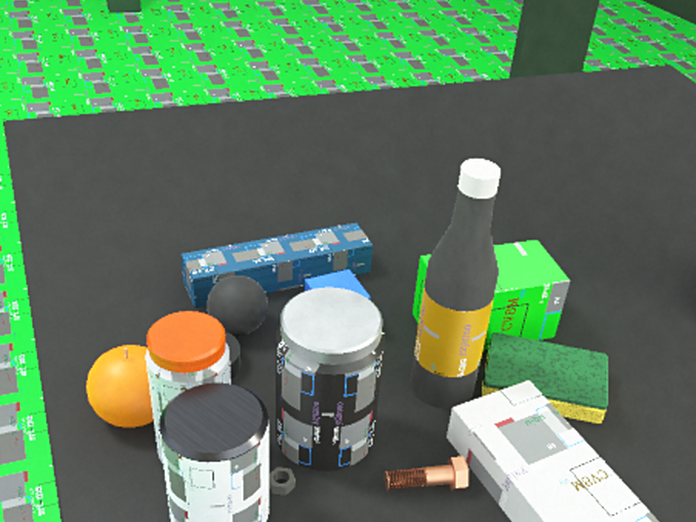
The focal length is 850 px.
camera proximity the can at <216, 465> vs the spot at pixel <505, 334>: can at <216, 465>
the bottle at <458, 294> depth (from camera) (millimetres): 683
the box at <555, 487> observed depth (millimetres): 644
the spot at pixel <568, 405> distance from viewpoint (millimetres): 748
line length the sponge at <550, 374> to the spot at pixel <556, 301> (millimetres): 84
